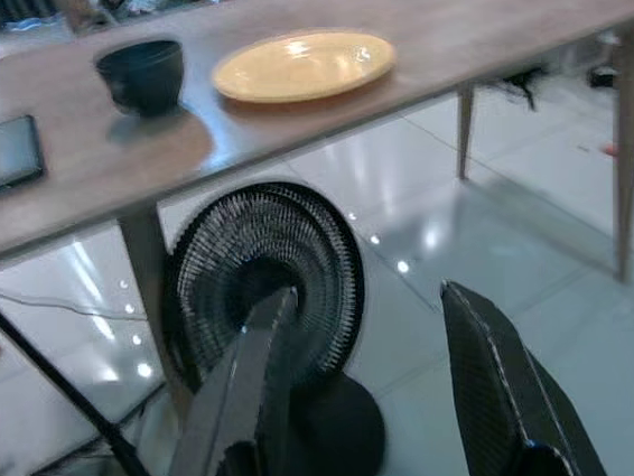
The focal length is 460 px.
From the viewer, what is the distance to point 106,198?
427 mm

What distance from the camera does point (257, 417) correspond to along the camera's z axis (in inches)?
2.75

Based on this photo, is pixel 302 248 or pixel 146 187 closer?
pixel 146 187

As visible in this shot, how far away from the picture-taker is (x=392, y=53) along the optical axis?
1.930 feet

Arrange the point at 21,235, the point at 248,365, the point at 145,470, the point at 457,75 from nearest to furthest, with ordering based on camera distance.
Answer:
the point at 248,365, the point at 21,235, the point at 457,75, the point at 145,470

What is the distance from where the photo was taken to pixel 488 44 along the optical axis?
24.45 inches

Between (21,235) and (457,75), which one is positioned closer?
(21,235)

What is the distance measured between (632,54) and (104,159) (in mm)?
989

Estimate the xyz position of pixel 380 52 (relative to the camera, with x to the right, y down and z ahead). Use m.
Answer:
(0.083, -0.245, 0.599)

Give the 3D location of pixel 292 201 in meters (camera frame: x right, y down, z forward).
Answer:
(-0.035, -0.054, 0.667)

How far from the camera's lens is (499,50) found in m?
0.60

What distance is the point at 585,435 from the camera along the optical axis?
68mm

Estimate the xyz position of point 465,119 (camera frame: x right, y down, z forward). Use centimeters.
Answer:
(41.7, -33.4, 127.3)

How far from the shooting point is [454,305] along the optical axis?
0.10 meters

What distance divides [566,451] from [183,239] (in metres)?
0.58

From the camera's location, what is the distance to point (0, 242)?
0.40m

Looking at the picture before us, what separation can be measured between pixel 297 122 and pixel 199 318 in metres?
0.30

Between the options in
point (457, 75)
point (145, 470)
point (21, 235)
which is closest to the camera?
point (21, 235)

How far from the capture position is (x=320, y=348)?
690 mm

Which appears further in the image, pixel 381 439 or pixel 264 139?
pixel 381 439

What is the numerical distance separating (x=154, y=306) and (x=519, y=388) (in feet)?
1.94

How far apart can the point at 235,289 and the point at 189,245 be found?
90 mm

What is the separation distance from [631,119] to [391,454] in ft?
2.84
